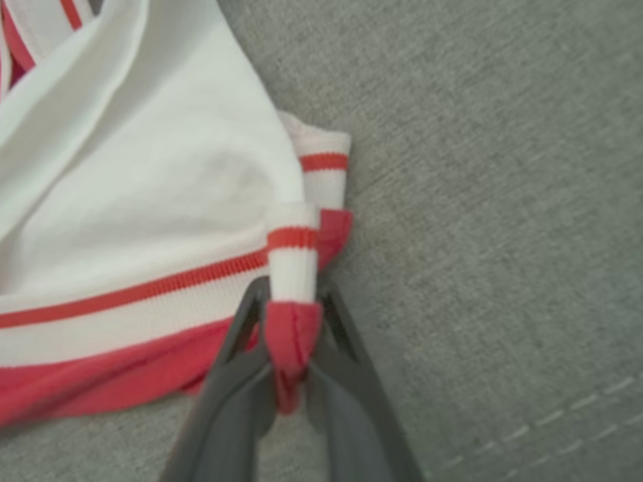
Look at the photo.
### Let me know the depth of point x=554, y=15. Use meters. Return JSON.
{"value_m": 0.098}

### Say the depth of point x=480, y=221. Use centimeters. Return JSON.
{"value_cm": 9.5}

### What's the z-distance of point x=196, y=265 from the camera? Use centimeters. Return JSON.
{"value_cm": 10.9}

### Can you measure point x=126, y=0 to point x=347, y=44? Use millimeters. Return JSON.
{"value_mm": 54}

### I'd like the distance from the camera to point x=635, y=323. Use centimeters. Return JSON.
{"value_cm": 8.5}

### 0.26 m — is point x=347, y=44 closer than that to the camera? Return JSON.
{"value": true}

